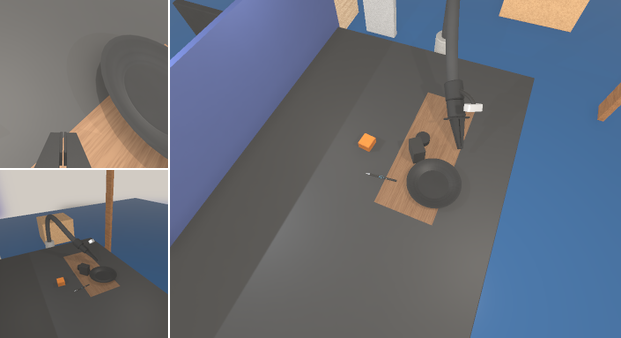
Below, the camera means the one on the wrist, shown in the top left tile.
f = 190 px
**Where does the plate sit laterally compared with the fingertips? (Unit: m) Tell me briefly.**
0.116 meters to the right or so.

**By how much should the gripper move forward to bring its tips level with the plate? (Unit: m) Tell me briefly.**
0.104 meters forward.

